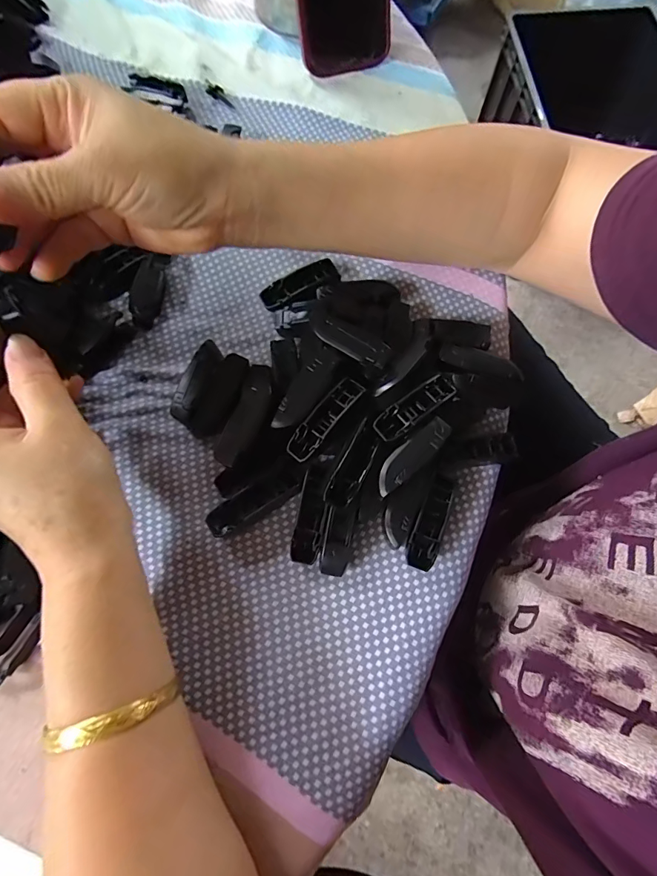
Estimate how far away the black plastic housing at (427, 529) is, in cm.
24.3
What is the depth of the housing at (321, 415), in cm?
23.8
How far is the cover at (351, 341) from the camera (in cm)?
24.9
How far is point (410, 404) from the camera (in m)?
0.234
